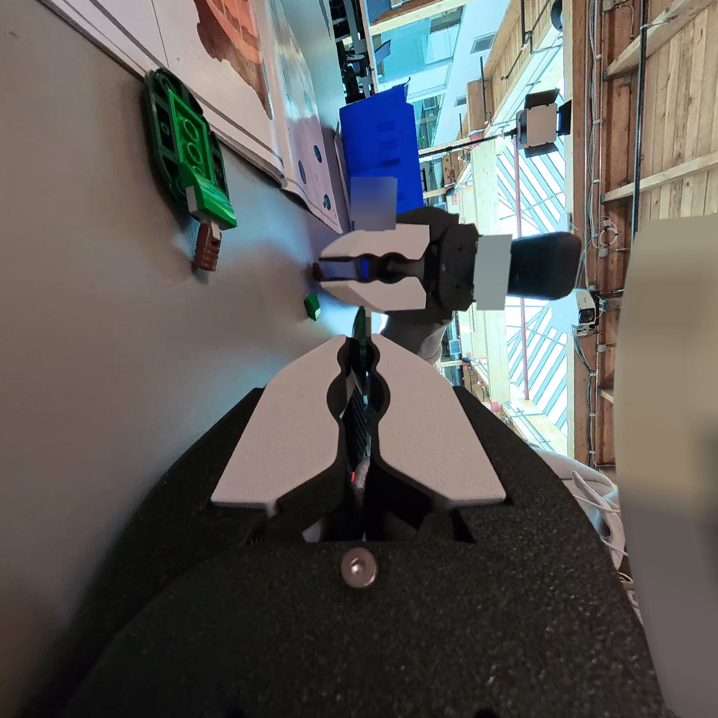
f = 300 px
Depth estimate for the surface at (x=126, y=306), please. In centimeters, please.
7.7 cm
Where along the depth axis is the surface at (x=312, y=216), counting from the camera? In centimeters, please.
26.7 cm
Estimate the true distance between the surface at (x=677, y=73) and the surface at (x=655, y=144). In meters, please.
0.540 m
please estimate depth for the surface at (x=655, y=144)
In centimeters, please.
302.9 cm
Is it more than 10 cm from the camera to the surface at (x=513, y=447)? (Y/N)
N
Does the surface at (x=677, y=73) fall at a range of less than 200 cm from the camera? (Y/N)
N
